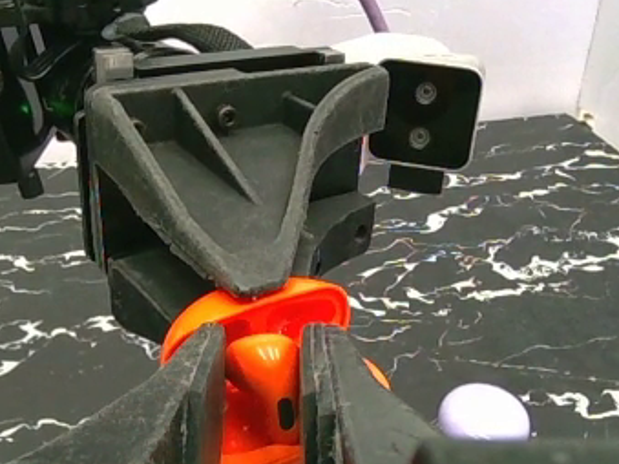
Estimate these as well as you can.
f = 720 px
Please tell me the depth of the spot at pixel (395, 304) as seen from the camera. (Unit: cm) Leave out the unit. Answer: 50.3
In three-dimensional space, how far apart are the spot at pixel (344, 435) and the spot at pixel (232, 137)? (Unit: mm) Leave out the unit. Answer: 142
